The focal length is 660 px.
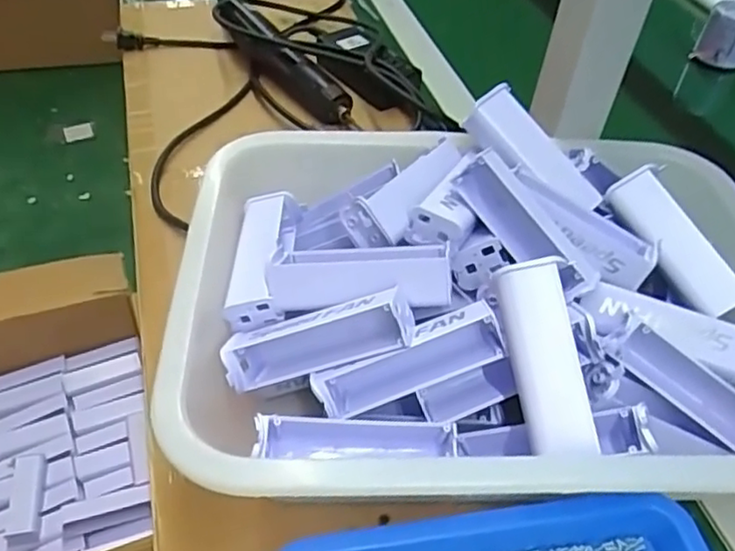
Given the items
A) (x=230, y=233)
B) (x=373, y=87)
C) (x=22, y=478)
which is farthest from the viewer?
(x=22, y=478)

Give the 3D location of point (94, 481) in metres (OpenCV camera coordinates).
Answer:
(-0.335, 0.252, 0.813)

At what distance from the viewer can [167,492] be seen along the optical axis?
36.7 cm

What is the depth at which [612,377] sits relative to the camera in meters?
0.35

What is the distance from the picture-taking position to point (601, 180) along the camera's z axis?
17.01 inches

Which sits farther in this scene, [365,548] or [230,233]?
[230,233]

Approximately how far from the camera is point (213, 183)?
0.41 meters

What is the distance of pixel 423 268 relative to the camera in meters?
0.35

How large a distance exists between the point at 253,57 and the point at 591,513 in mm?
536

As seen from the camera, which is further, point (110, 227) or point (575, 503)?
point (110, 227)

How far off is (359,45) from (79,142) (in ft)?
4.64

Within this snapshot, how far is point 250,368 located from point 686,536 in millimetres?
246

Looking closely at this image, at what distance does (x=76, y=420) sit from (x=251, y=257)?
23.21 inches

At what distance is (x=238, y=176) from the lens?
0.44m

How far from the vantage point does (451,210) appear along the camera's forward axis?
390 mm

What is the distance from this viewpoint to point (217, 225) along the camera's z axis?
415 millimetres

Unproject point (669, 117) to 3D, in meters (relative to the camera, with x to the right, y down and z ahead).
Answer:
(0.354, -0.185, 0.778)

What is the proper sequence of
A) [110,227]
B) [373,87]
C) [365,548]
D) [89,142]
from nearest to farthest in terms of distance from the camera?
1. [365,548]
2. [373,87]
3. [110,227]
4. [89,142]

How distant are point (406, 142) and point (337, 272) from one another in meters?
0.14

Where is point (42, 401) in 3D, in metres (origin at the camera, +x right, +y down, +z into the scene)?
(-0.431, 0.168, 0.880)

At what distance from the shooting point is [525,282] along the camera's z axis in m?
0.33

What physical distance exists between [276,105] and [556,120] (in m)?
0.28

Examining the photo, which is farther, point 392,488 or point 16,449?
point 16,449
